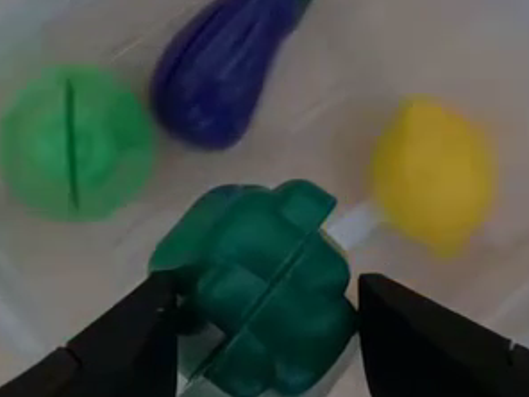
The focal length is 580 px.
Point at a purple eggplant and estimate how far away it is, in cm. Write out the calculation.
Pixel: (218, 58)
Endpoints: (192, 21), (271, 62)
Size in the image = √((271 − 192)² + (62 − 21)²) = 89 px
Actual size ≈ 2.8 cm
Depth = focal length × actual size / size in the image = 580 × 2.8 / 89 = 18.2 cm
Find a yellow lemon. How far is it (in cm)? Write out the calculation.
Pixel: (433, 161)
Endpoints: (381, 136), (486, 213)
Size in the image = √((486 − 381)² + (213 − 136)²) = 130 px
Actual size ≈ 4.5 cm
Depth = focal length × actual size / size in the image = 580 × 4.5 / 130 = 20.1 cm
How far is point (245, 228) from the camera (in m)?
0.100
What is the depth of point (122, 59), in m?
0.205
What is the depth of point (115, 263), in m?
0.220
